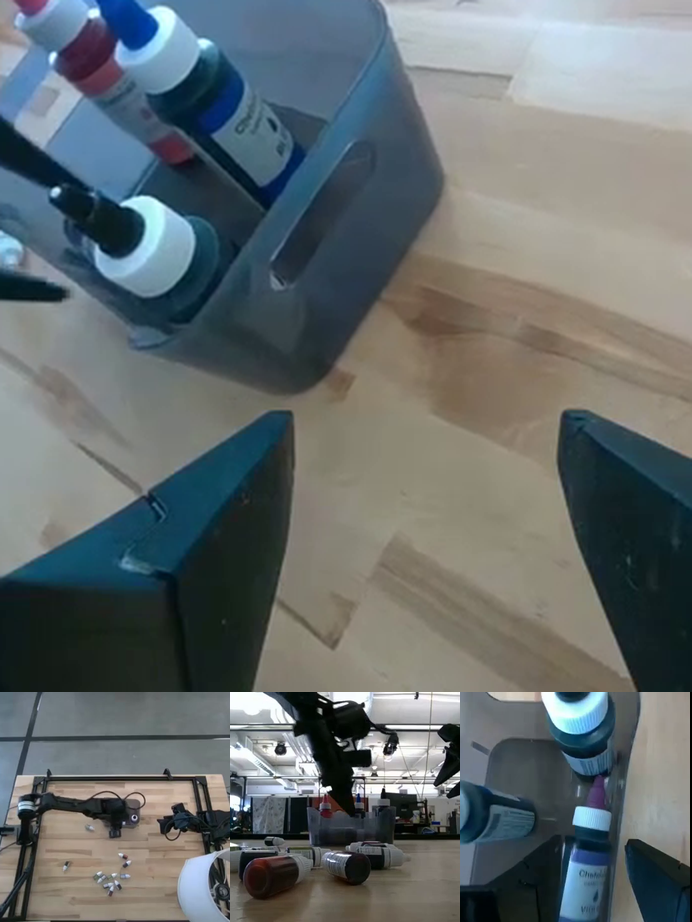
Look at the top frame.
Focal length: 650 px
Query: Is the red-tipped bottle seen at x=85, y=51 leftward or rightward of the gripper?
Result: From what I can see, left.
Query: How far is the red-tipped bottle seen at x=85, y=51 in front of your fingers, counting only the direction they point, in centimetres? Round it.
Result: 21 cm from the fingertips.
